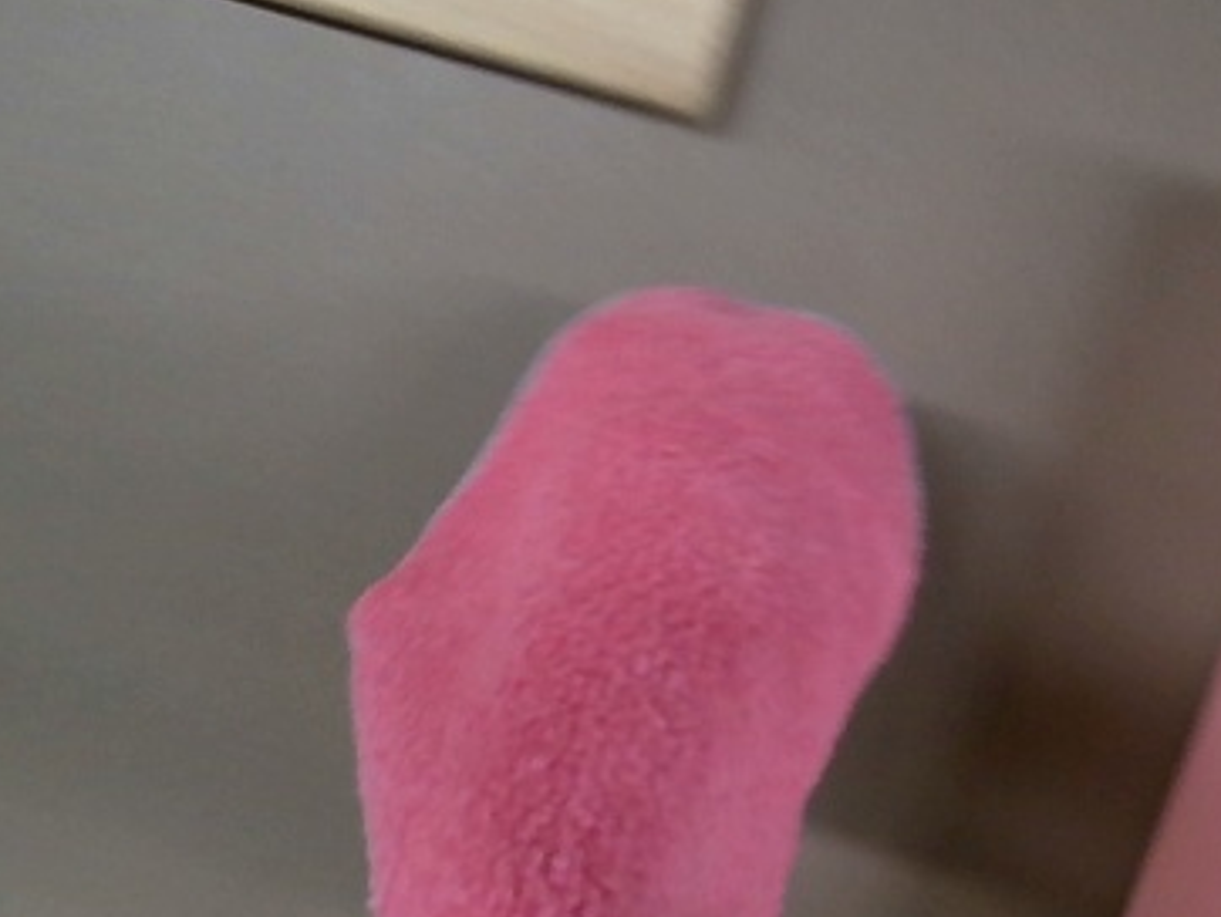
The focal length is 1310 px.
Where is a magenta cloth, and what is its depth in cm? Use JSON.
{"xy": [618, 652], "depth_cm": 16.9}
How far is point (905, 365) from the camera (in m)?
0.34
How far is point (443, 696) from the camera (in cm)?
17.1
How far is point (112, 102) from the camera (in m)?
0.34
